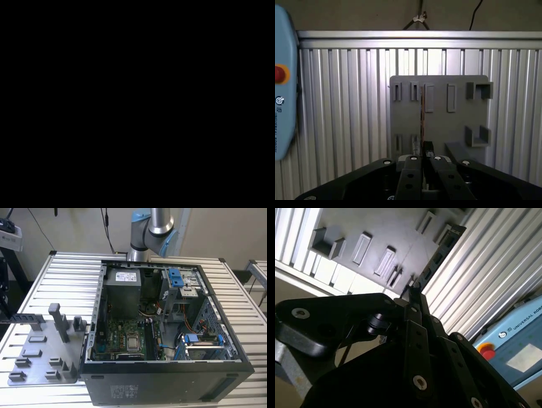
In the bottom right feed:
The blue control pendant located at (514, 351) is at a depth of 40.3 cm.
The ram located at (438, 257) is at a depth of 15.0 cm.
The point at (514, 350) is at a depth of 40.1 cm.
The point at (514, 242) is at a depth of 31.4 cm.
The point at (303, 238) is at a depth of 30.8 cm.
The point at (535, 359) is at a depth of 42.1 cm.
